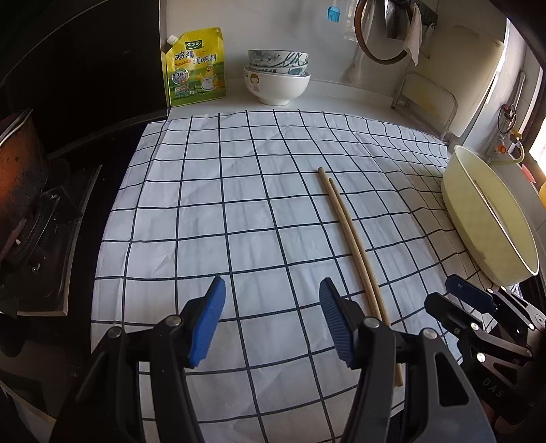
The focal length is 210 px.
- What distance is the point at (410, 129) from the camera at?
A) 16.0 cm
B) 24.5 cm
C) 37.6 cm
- C)
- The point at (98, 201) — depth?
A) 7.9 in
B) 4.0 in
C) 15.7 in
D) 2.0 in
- A)
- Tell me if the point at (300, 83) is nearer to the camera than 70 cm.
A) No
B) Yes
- B)
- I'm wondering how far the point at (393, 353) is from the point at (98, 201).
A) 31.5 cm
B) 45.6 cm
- A)
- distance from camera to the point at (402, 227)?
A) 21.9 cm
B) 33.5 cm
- A)
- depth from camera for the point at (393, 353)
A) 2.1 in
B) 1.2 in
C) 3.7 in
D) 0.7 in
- A)
